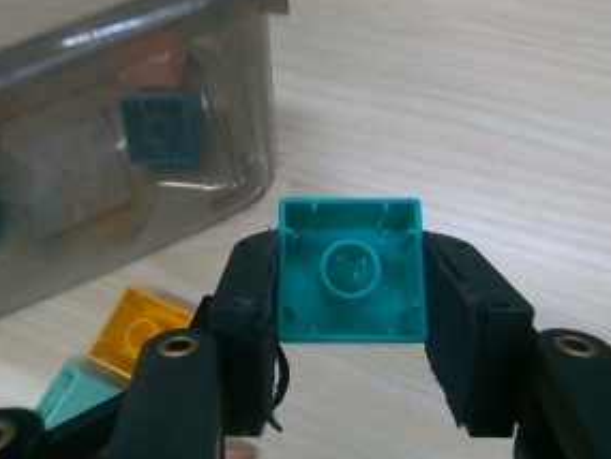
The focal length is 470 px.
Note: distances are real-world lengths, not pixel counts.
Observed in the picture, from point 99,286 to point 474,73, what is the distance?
0.220m

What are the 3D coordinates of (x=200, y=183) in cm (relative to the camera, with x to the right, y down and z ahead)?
(-4.5, -2.0, 20.0)

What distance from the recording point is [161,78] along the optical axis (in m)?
0.133

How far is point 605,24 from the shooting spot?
0.260m

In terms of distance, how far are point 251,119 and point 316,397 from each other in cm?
11.3

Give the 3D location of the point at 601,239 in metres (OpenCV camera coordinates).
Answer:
(0.133, 0.004, 0.208)

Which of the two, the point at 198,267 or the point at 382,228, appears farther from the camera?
the point at 198,267

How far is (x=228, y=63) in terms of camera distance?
0.139 meters

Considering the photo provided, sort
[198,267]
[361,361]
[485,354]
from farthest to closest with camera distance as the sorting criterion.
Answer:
1. [198,267]
2. [361,361]
3. [485,354]

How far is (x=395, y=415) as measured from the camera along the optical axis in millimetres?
183

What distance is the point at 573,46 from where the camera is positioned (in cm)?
25.5

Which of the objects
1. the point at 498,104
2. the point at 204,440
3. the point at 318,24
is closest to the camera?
the point at 204,440

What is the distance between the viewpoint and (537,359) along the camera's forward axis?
0.222 ft

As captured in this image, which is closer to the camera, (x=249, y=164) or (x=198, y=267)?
(x=249, y=164)

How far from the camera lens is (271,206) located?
226 mm

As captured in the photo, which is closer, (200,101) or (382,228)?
(382,228)

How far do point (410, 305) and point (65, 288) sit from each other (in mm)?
178

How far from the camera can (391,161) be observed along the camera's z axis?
0.232 m

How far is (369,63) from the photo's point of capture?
0.259 m

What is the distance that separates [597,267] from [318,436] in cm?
14.1

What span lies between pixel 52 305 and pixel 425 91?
21.3cm

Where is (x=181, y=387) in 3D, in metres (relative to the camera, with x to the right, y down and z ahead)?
(-0.016, 0.021, 0.061)

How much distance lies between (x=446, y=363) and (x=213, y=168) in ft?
0.428
